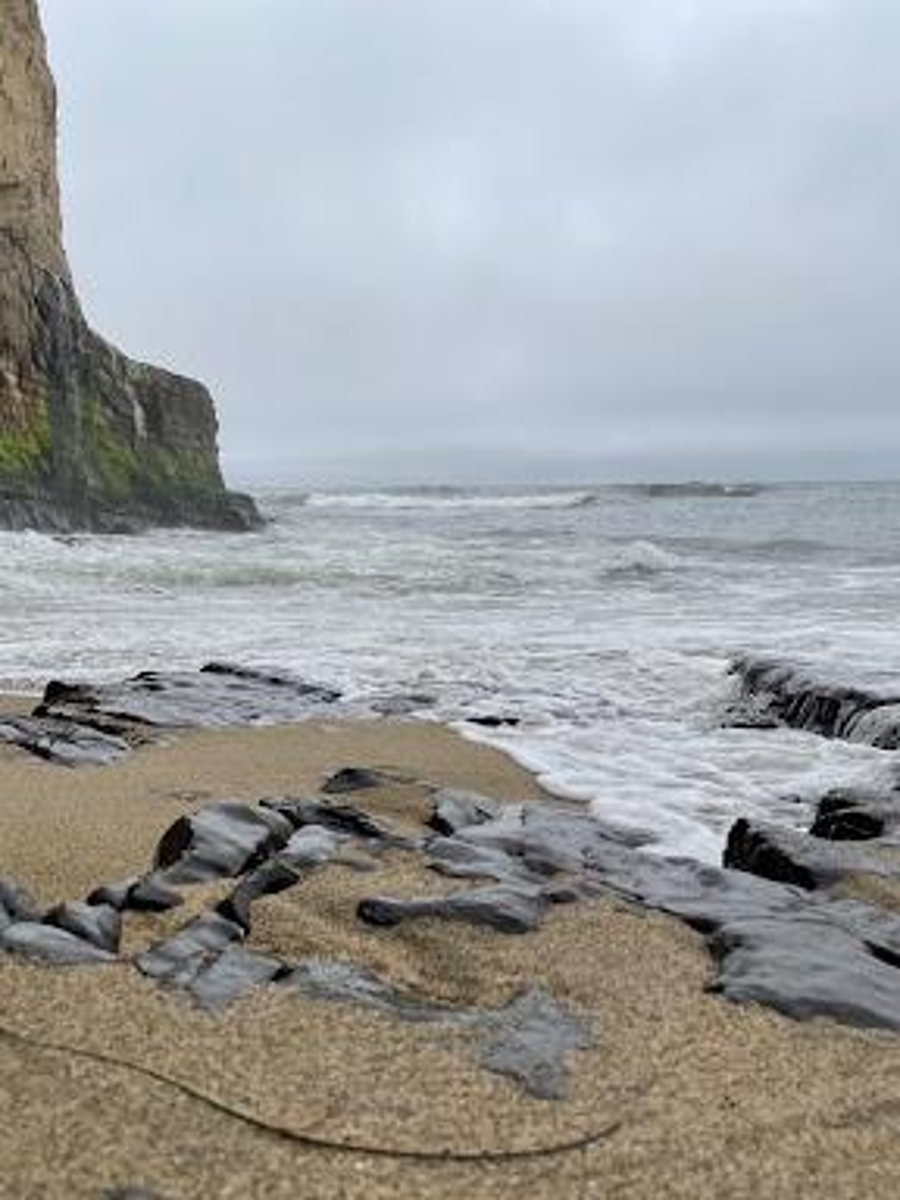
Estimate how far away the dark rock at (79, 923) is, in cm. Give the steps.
Opposite edges: (47, 911), (119, 948)
Physical span ~ 15.9 cm
Span in pixels = sqrt((119 - 47)**2 + (948 - 911)**2) = 81 px
Focal length ~ 1260 px
Depth = focal length * physical span / span in pixels = 1260 * 15.9 / 81 = 247.3 cm
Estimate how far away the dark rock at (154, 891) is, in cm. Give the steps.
Opposite edges: (125, 894), (183, 898)
Physical span ~ 12.5 cm
Span in pixels = sqrt((183 - 125)**2 + (898 - 894)**2) = 58 px
Depth = focal length * physical span / span in pixels = 1260 * 12.5 / 58 = 271.6 cm
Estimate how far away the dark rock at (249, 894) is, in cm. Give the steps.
Opposite edges: (229, 922), (289, 862)
Physical span ~ 19.3 cm
Span in pixels = sqrt((289 - 229)**2 + (922 - 862)**2) = 85 px
Depth = focal length * physical span / span in pixels = 1260 * 19.3 / 85 = 286.1 cm
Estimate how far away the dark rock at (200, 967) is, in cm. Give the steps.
Opposite edges: (134, 958), (283, 968)
Physical span ~ 28.0 cm
Span in pixels = sqrt((283 - 134)**2 + (968 - 958)**2) = 149 px
Depth = focal length * physical span / span in pixels = 1260 * 28.0 / 149 = 236.8 cm
